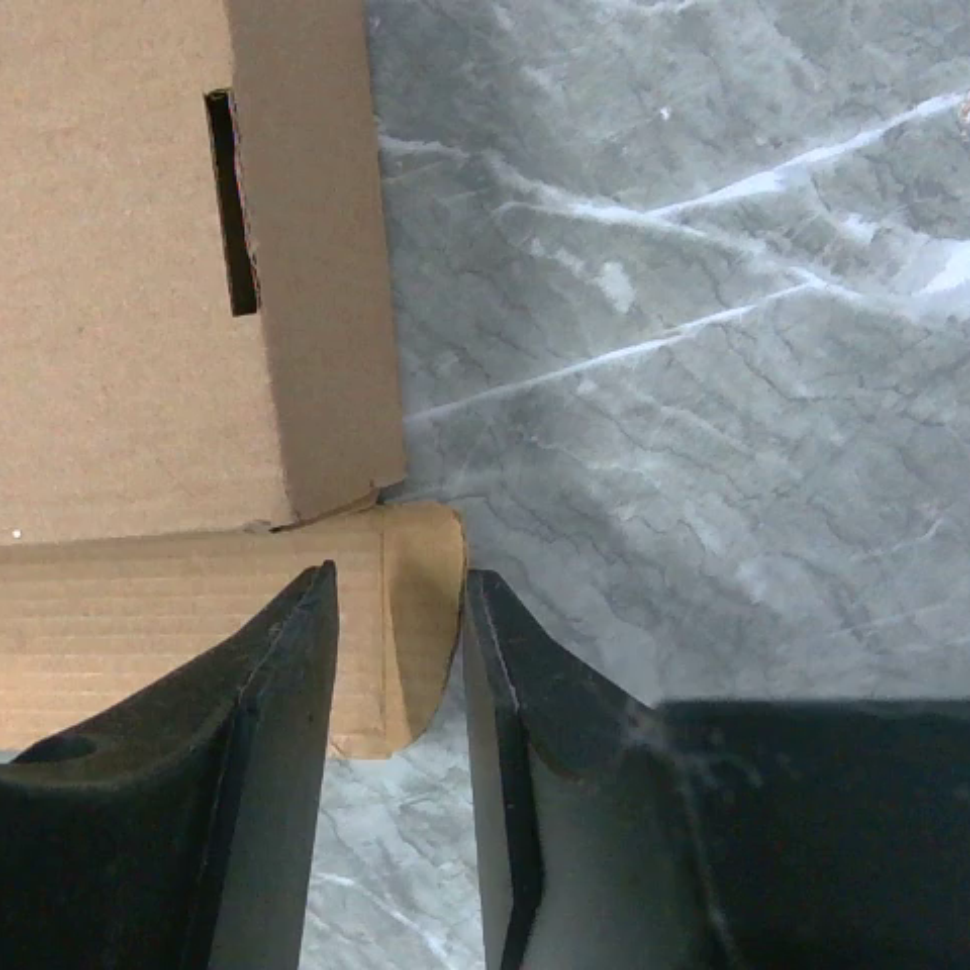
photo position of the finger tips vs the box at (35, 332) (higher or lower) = lower
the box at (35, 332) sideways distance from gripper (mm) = left: 53
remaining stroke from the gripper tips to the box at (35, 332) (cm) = 1.8
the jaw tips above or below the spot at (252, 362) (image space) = below
